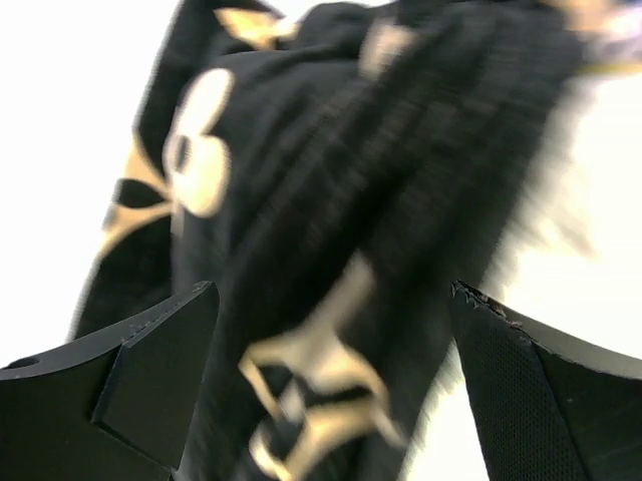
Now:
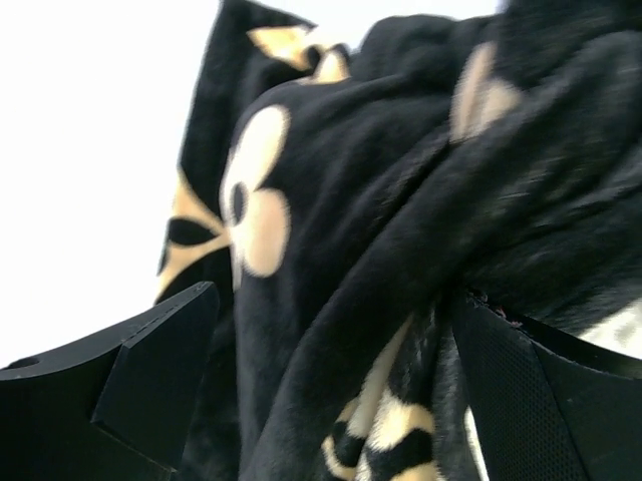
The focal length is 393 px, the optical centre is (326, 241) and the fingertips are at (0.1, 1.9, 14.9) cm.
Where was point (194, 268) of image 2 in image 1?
[142, 230]
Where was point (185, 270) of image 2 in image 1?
[133, 232]
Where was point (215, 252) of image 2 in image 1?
[162, 215]
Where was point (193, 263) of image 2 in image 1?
[141, 226]
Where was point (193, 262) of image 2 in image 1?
[141, 225]
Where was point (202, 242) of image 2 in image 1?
[150, 205]
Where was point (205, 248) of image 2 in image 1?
[152, 211]
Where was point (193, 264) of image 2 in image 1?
[141, 227]
